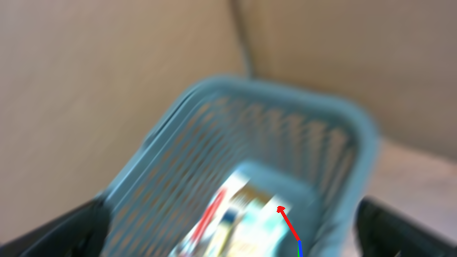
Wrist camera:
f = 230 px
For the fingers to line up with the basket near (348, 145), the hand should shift 6.3 inches to the right.
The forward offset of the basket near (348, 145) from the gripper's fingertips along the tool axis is 7.7 inches.
